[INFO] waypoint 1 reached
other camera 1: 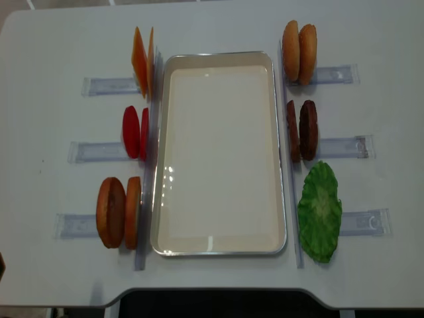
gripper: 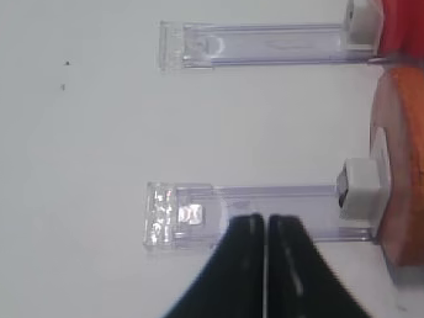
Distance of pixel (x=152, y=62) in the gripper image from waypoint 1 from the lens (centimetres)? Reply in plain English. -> The photo places pixel (x=152, y=62) in the gripper image from waypoint 1 at a depth of 40.8 cm.
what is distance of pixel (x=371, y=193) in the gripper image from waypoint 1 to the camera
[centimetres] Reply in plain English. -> Along the camera's viewing axis, pixel (x=371, y=193) in the gripper image from waypoint 1 is 30.3 cm out.
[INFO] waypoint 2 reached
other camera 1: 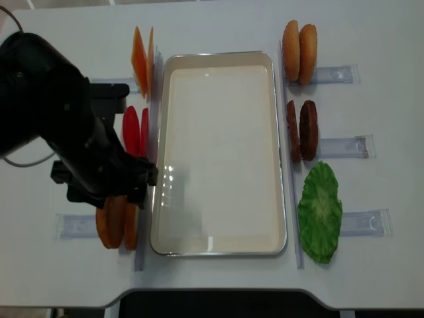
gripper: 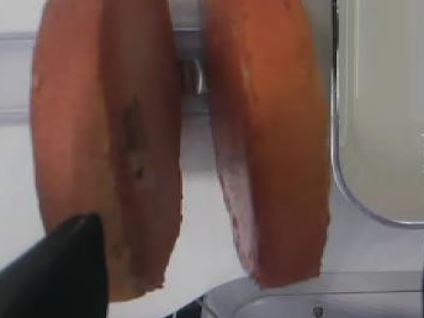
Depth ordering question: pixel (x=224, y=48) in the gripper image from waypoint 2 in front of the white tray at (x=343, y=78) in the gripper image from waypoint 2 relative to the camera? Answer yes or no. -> Yes.
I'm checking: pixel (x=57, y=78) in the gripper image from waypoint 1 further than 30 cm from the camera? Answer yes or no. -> Yes.
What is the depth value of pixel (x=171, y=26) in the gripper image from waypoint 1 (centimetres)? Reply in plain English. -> From where the picture was taken, pixel (x=171, y=26) in the gripper image from waypoint 1 is about 42.4 cm away.
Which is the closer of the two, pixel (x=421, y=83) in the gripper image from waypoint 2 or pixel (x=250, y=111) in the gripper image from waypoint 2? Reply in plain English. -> Looking at pixel (x=421, y=83) in the gripper image from waypoint 2 and pixel (x=250, y=111) in the gripper image from waypoint 2, what sits nearer the lens is pixel (x=250, y=111) in the gripper image from waypoint 2.
